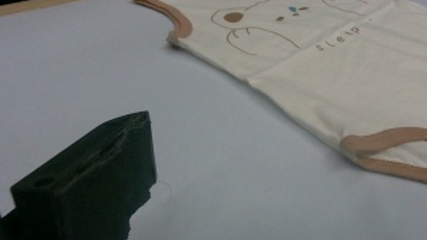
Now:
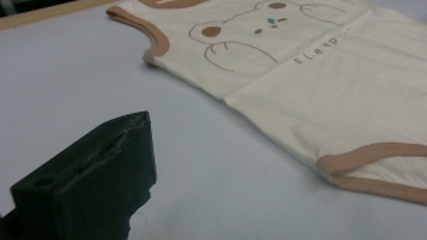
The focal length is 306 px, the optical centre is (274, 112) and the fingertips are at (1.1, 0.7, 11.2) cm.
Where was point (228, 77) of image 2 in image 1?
[250, 60]
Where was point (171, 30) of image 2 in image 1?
[193, 14]
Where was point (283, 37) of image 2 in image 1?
[305, 25]
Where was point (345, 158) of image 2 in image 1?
[369, 140]
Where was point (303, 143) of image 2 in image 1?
[327, 124]
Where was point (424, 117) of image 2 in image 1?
out of view
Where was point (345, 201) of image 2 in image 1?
[367, 183]
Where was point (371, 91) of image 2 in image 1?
[394, 78]
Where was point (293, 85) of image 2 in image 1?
[316, 70]
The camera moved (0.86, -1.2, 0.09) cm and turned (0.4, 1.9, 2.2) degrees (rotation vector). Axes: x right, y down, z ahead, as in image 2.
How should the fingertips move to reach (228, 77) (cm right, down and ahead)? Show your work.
Same point in image 1: (250, 60)
Lens distortion: small
With the camera's turn undone = (250, 60) rotated by (-0.4, -1.9, -2.2) degrees = (238, 63)
Disparity in y = 63 − 77 = -14 px
Pixels from centre = 63 − 112 = -49 px
Depth = (focal length × move down − pixels from centre × move ahead) / disparity = (306 × (-1.2) − (-49) × 0.09) / (-14) = (-367.2 − (-4.41)) / (-14) = -362.79 / (-14) = 25.9 cm
Right of the camera = (x − centre x) × depth / focal length = (228 − 274) × 25.9 / 306 = -3.9 cm
Down from the camera = (y − centre y) × depth / focal length = (77 − 112) × 25.9 / 306 = -3.0 cm
Offset = (right, down, depth) − fingertips = (-3.9, -3.0, 25.9) − (1.1, 0.7, 11.2) = (-5.0, -3.7, 14.7) cm
Between the fingers? no
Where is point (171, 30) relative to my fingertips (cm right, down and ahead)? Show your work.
Same point in image 1: (193, 14)
Lens distortion: small
With the camera's turn undone = (193, 14) rotated by (-0.4, -1.9, -2.2) degrees = (179, 19)
Disparity in y = 19 − 30 = -11 px
Pixels from centre = 19 − 112 = -93 px
Depth = (focal length × move down − pixels from centre × move ahead) / disparity = (306 × (-1.2) − (-93) × 0.09) / (-11) = (-367.2 − (-8.37)) / (-11) = -358.83 / (-11) = 32.6 cm
Right of the camera = (x − centre x) × depth / focal length = (171 − 274) × 32.6 / 306 = -11.0 cm
Down from the camera = (y − centre y) × depth / focal length = (30 − 112) × 32.6 / 306 = -8.7 cm
Offset = (right, down, depth) − fingertips = (-11.0, -8.7, 32.6) − (1.1, 0.7, 11.2) = (-12.1, -9.4, 21.4) cm
Between the fingers? no
